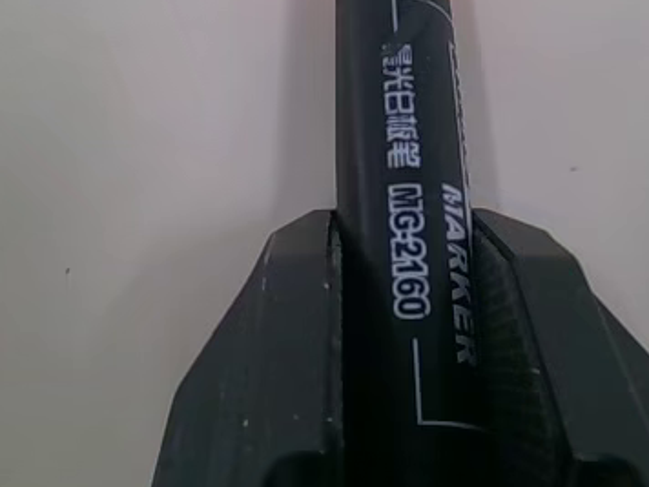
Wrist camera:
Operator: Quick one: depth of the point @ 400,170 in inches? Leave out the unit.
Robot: 3.5
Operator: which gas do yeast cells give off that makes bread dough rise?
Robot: carbon dioxide
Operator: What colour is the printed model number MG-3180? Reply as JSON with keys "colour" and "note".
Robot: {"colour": "white", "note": "the printed number is MG-2160, not MG-3180"}
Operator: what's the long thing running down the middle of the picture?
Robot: a black whiteboard marker
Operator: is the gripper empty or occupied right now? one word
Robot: occupied
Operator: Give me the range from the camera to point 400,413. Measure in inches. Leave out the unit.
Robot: 3.0
